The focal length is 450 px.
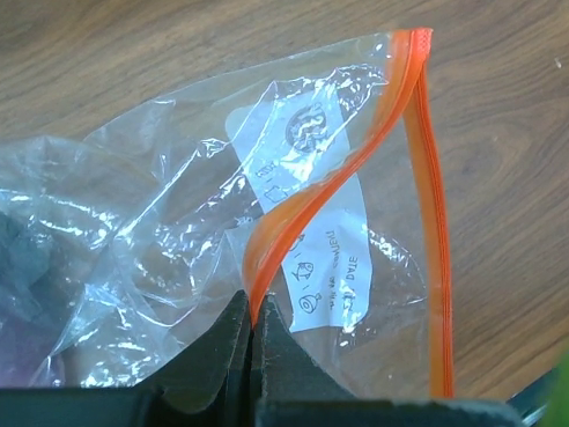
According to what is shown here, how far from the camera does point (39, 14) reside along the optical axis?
24.9 centimetres

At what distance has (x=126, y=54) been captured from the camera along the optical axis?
0.855 ft

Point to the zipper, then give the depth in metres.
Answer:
(430, 214), 0.312 metres

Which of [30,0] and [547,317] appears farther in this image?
[547,317]

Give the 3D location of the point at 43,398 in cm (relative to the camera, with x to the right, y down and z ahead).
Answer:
(-1.8, 1.4, 3.2)

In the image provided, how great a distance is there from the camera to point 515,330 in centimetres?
33.2

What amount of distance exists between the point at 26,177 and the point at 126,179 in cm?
5.3

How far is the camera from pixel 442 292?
314mm

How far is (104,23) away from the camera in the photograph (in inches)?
10.13

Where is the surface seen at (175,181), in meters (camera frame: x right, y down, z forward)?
(-0.064, -0.019, 0.266)

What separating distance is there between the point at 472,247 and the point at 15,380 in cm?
30.3

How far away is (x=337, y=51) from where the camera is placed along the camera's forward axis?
291mm

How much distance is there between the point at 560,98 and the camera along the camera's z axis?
1.111 feet

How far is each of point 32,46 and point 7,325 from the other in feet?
0.508

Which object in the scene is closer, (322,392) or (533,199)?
(322,392)

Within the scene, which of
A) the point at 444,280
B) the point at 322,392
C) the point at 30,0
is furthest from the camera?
the point at 444,280

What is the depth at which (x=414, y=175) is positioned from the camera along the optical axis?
0.308m

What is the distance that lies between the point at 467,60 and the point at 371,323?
194 millimetres
